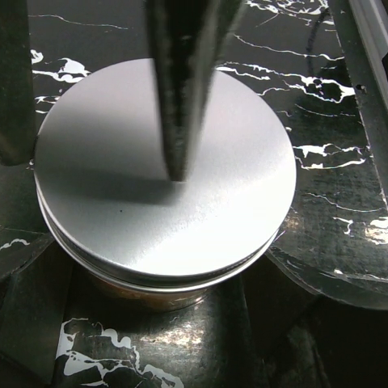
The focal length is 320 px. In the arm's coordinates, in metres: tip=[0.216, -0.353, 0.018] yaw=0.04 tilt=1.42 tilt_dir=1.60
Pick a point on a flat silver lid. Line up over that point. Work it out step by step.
Flat silver lid: pixel (235, 186)
Where the gripper would land: (159, 237)
Gap right in the image: about 0.019 m
Gap up in the image: about -0.011 m, after correcting for the viewing angle (in raw pixels, the point is above the landing spot)
Image right, in the arm's axes = (cos(yaw), sin(yaw)) = (cos(0.04), sin(0.04)) = (0.999, 0.040)
Image up, in the arm's axes = (-sin(yaw), cos(yaw)) = (-0.040, 0.999)
Move = gap right * image right + gap up * image up = 0.019 * (0.999, 0.040) + (-0.011) * (-0.040, 0.999) = (0.019, -0.010) m
Goal = tip + move = (0.216, -0.353) + (0.019, -0.010) = (0.235, -0.363) m
Length of the move = sqrt(0.019^2 + (-0.010)^2) = 0.021 m
Lined up to begin with (within 0.02 m)? 0.021 >= 0.02, so no
